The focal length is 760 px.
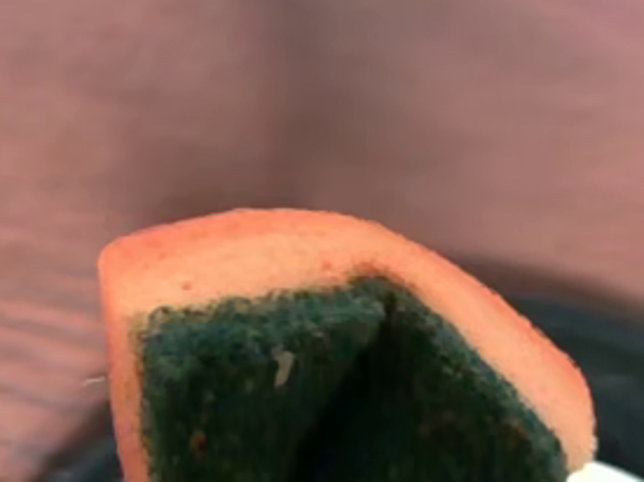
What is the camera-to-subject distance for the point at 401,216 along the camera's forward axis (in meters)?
0.266

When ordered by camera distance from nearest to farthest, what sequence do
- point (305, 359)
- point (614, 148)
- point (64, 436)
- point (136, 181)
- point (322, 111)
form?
1. point (305, 359)
2. point (64, 436)
3. point (136, 181)
4. point (322, 111)
5. point (614, 148)

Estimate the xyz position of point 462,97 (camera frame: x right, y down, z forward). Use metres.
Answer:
(0.050, -0.051, 0.282)

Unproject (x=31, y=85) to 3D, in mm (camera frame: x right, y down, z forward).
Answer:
(-96, -52, 249)

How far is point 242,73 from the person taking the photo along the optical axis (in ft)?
0.874

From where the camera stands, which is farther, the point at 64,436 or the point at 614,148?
the point at 614,148

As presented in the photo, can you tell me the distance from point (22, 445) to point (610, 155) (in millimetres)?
227

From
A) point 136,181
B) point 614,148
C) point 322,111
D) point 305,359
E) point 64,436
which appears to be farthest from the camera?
point 614,148

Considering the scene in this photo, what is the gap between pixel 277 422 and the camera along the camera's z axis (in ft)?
0.237

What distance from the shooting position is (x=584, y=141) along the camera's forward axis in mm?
289

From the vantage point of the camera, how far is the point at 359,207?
0.263 metres

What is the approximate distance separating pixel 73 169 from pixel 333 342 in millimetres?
192

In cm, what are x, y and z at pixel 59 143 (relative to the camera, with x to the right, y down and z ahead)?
(-8.6, -3.2, 24.6)

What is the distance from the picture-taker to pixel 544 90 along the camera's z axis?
29.1 centimetres

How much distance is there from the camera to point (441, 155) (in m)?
0.275

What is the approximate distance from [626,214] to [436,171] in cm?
7.2

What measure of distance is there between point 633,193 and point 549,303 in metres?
0.063

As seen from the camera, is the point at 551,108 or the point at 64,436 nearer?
the point at 64,436

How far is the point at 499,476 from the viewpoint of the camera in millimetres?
75

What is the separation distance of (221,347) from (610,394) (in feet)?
0.718

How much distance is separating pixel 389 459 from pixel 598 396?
0.203 meters

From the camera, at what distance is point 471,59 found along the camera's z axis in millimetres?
287

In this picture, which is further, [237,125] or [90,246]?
[237,125]
